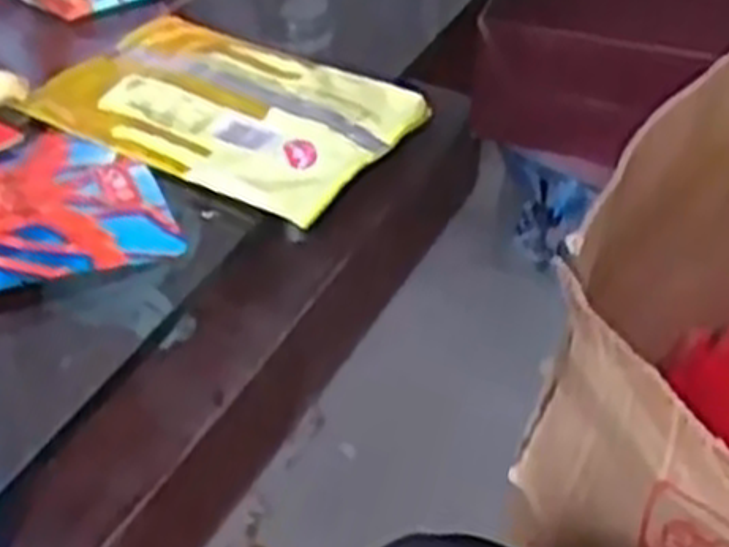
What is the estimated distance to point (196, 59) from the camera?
55.2 cm

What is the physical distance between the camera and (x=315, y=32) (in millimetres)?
873

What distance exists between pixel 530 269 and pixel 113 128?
64.0 cm

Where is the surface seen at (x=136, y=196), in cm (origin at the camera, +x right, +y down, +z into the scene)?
(-8.9, -3.0, 48.5)

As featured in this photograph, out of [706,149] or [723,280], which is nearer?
[706,149]

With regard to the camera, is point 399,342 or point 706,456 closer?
point 706,456

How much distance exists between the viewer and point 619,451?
1.810ft

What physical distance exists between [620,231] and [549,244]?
0.393 meters

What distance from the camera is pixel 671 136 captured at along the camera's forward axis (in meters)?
0.659

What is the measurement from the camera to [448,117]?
1.081m

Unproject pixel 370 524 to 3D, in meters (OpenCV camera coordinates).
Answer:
(0.005, 0.206, 1.002)

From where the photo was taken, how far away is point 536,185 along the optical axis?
1018mm

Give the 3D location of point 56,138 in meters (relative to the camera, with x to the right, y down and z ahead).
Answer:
(-0.126, -0.055, 0.504)

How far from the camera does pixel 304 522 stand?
97.1 centimetres

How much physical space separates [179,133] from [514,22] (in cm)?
49.3

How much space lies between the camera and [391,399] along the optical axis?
99.2 centimetres

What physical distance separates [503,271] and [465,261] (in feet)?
0.162

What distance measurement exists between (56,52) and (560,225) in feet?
1.759

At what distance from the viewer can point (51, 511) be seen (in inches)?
31.77

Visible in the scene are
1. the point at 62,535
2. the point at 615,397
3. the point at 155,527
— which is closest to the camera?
the point at 615,397

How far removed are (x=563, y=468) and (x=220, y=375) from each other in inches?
14.66

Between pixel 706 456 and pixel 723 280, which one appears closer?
pixel 706 456

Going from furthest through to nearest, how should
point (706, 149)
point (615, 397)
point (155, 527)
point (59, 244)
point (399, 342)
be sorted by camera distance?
point (399, 342) > point (155, 527) > point (706, 149) > point (615, 397) > point (59, 244)
